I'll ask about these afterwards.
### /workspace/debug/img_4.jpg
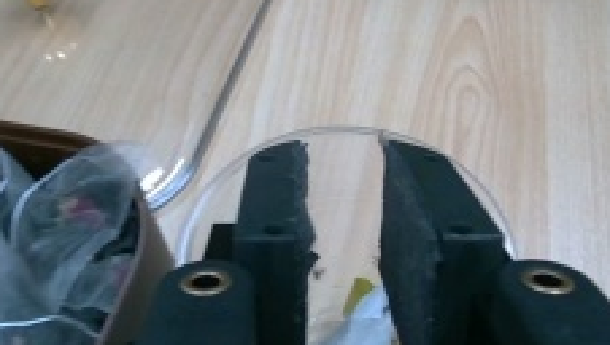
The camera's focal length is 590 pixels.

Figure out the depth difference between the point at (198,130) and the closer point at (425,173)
17.3 centimeters

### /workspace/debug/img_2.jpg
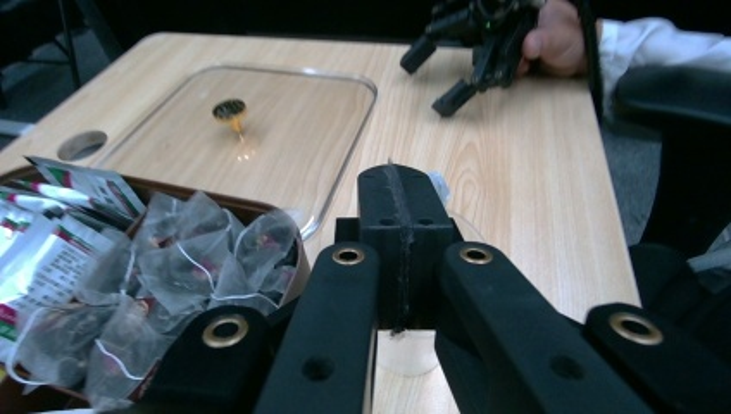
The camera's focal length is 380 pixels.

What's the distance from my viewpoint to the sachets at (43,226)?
23.4 centimeters

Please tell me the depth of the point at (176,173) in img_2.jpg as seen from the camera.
35.9 centimeters

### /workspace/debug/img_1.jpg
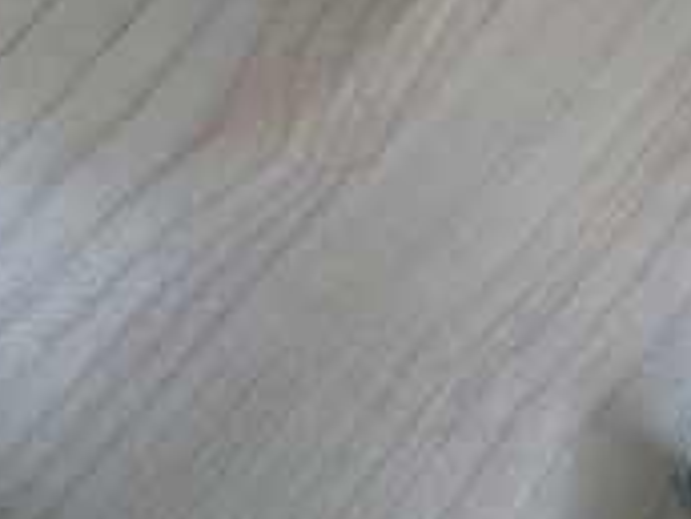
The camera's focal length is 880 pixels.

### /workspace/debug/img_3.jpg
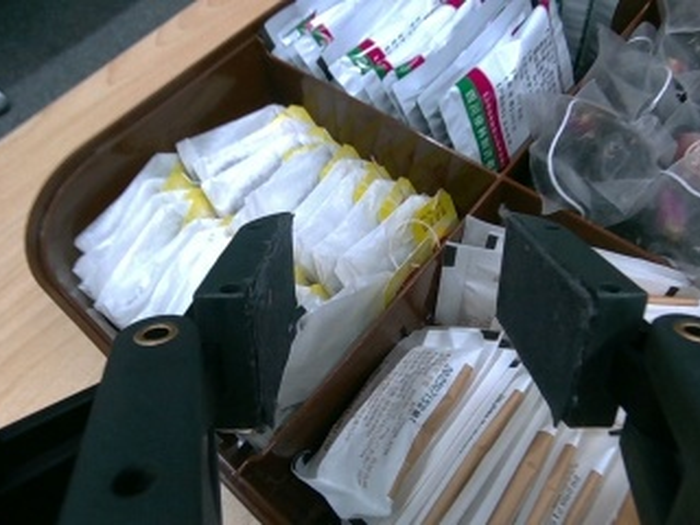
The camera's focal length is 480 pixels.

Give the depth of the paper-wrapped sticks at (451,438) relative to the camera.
12.7 centimeters

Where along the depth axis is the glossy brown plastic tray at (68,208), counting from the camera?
17.8 centimeters

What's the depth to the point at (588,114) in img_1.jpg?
12.4 centimeters

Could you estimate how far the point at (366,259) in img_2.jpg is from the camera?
7.8 centimeters

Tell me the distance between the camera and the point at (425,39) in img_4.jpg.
30.5 centimeters

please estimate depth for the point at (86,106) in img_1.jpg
11.3 centimeters

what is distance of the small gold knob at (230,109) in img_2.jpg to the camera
36.2 centimeters

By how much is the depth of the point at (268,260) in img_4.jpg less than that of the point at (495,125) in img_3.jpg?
9.6 centimeters

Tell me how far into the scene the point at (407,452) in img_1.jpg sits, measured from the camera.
9.8 centimeters

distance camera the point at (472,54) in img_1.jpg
12.6 centimeters

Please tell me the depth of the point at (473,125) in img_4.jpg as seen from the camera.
26.8 centimeters

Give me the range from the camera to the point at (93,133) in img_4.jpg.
27.8 centimeters

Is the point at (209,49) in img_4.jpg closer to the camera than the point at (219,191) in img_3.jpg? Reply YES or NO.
NO

